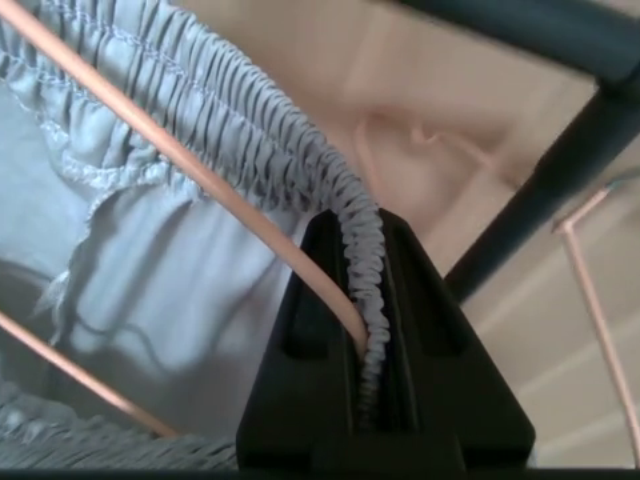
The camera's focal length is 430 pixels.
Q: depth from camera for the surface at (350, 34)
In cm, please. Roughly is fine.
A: ~31 cm.
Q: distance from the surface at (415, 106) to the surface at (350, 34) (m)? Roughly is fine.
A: ~0.08 m.
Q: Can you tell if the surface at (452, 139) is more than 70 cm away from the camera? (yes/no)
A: No.
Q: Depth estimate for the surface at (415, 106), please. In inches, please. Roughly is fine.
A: ~14 in.
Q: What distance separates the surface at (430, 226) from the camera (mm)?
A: ~467 mm.
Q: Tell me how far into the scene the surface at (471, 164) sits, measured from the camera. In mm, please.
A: ~402 mm.
